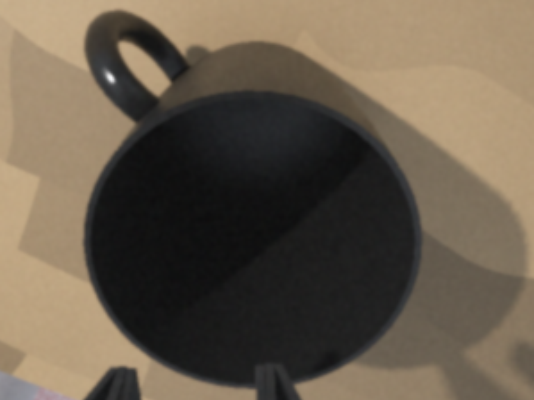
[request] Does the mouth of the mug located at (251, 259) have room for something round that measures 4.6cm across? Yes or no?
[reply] yes
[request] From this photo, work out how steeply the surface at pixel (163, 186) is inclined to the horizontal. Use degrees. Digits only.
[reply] 85
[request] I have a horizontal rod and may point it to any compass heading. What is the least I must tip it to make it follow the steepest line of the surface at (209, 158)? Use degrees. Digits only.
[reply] 0
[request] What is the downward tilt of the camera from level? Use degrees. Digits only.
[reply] 67
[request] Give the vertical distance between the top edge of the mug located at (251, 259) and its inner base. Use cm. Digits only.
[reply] 10.2
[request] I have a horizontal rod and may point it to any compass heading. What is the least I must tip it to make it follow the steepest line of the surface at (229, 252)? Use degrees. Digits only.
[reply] 86
